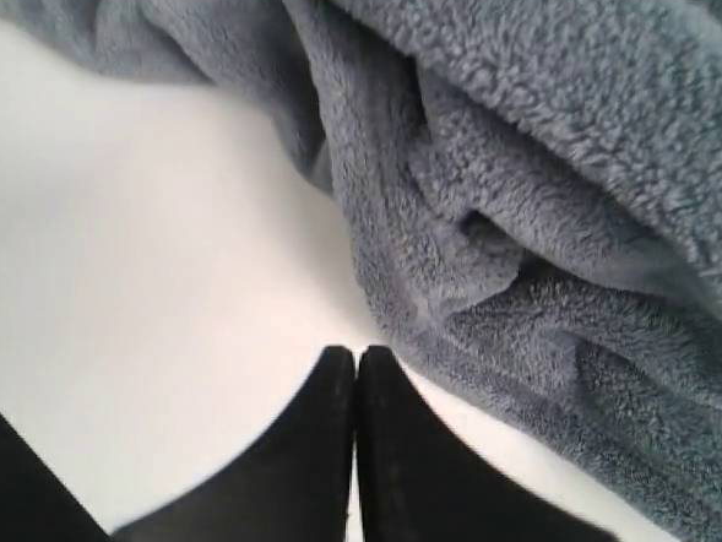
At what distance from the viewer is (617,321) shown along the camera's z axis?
0.205m

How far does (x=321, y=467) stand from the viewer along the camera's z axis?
7.3 centimetres

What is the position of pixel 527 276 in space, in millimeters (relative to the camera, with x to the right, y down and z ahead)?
(60, 2, 221)

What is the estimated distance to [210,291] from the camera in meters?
0.252

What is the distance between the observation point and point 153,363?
0.259 metres

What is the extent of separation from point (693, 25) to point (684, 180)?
0.106 ft

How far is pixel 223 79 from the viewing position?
0.214 m

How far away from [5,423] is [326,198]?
17.7cm

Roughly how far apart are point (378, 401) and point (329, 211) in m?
0.157

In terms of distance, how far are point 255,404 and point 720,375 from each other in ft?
0.556

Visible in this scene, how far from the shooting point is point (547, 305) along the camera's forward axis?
214mm

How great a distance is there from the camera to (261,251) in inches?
9.77

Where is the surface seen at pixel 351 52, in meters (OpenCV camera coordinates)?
(-0.003, -0.064, 0.177)

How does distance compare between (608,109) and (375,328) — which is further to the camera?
(375,328)

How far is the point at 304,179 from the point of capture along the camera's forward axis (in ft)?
0.798

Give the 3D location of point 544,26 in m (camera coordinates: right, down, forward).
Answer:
(0.040, -0.053, 0.132)

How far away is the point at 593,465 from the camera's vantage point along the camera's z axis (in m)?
0.225

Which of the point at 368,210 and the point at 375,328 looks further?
the point at 375,328

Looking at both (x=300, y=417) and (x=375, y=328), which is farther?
(x=375, y=328)

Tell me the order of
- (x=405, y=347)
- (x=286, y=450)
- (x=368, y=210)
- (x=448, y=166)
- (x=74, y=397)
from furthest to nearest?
(x=74, y=397)
(x=405, y=347)
(x=368, y=210)
(x=448, y=166)
(x=286, y=450)

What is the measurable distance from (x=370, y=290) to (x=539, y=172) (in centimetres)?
7.3

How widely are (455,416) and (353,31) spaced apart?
6.00 inches

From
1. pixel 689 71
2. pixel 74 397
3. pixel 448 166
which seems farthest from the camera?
pixel 74 397
